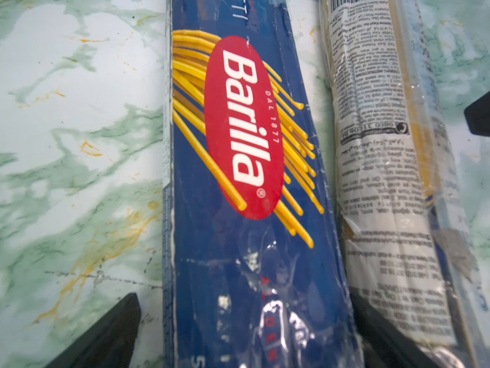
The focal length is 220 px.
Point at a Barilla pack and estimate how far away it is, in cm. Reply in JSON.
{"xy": [259, 326], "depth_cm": 6.6}
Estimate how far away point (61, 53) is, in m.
0.132
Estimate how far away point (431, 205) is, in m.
0.098
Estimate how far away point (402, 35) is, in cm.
13.3
